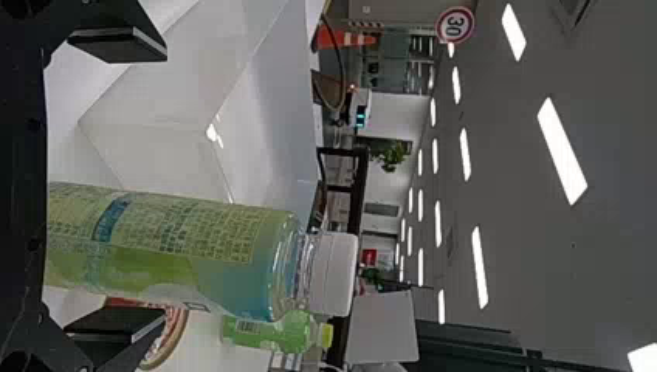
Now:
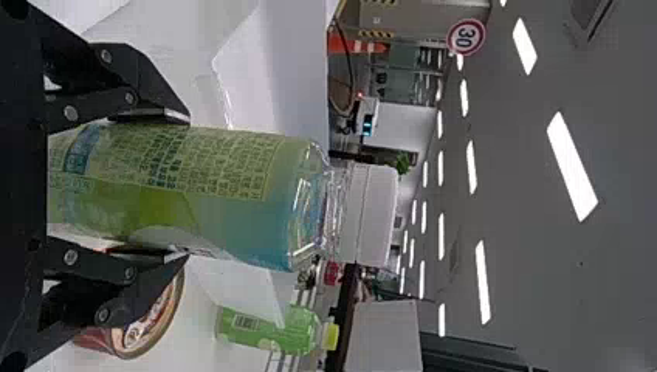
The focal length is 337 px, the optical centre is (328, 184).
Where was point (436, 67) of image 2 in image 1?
[427, 54]
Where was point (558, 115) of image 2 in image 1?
[548, 101]
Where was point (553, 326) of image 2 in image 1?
[548, 307]
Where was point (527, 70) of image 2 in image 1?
[517, 56]
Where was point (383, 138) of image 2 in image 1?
[377, 128]
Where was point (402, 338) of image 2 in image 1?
[398, 328]
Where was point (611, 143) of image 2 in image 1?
[599, 127]
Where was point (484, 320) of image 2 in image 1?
[482, 305]
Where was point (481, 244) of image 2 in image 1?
[476, 230]
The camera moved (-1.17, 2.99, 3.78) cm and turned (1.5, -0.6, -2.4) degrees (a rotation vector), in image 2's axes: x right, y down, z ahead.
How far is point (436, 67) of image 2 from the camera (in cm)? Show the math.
Match in image 1: (427, 54)
Lens distortion: small
With the camera's turn undone = (427, 54) rotated by (-1.5, 0.6, 2.4) degrees = (435, 68)
Disparity in x = 435 − 436 = -1 px, too small to triangulate
Estimated depth ≈ 846.4 cm
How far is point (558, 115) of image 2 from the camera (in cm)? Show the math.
Match in image 1: (548, 101)
Lens distortion: small
With the camera's turn undone = (548, 101) rotated by (-1.5, 0.6, 2.4) degrees = (555, 119)
Disparity in y = 119 − 115 = 4 px, too small to triangulate
Estimated depth ≈ 339.7 cm
